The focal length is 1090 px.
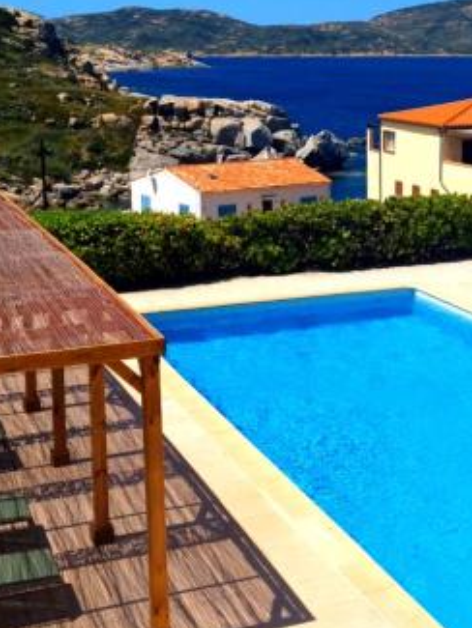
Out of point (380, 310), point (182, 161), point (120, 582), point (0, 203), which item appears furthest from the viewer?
point (182, 161)

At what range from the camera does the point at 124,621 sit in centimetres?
954

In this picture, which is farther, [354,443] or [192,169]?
[192,169]

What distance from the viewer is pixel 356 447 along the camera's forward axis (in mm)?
15136

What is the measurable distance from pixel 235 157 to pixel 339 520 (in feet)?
181

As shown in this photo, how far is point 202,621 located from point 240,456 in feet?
13.2

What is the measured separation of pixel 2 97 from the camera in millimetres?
69700

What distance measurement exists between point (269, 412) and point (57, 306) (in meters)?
7.91

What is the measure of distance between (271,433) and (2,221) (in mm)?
4952

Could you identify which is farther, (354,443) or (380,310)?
(380,310)

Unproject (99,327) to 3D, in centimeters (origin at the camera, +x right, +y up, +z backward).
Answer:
(-104, -9, -859)

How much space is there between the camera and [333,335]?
20.7m

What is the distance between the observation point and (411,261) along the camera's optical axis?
2492 centimetres

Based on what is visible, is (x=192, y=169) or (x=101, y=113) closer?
(x=192, y=169)

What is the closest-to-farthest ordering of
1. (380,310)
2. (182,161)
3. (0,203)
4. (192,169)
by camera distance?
(0,203)
(380,310)
(192,169)
(182,161)

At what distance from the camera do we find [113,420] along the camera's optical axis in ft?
47.1

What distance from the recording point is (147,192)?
109ft

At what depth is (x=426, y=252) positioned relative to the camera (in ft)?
82.1

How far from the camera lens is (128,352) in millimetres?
8163

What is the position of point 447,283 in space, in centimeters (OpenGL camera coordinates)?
(451, 65, -2297)

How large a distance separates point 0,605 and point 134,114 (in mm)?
67117

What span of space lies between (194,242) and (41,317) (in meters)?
14.3

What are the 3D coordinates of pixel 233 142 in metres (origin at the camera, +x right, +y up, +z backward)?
(-0.20, 11.05, -69.52)
